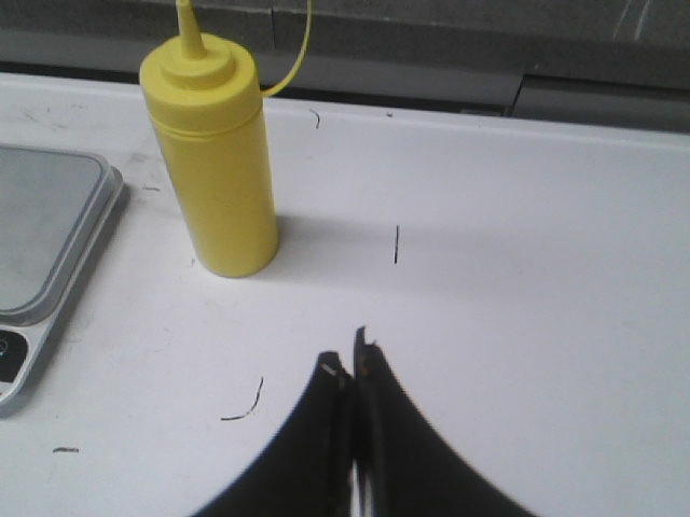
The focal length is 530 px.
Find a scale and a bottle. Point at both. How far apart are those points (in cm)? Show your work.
Scale: at (58, 194), depth ≈ 38.7 cm
Bottle: at (199, 81), depth ≈ 26.5 cm
Difference across the image ≈ 14.2 cm
Depth difference = 38.7 - 26.5 = 12.2 cm
Straight-line distance = √(difference across the image² + depth difference²) = √(14.2² + 12.2²) = 18.7 cm
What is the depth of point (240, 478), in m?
0.069
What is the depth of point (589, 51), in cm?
43.7
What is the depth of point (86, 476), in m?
0.310
